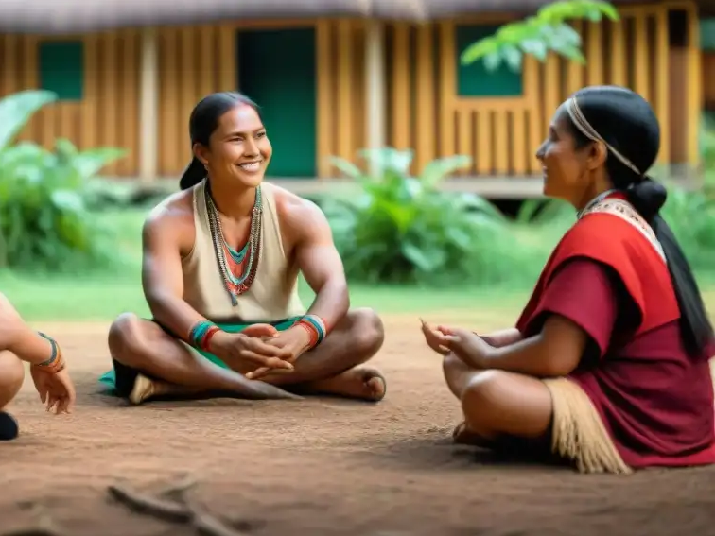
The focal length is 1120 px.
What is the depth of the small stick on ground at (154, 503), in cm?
254.5
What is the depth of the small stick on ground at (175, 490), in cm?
269.3
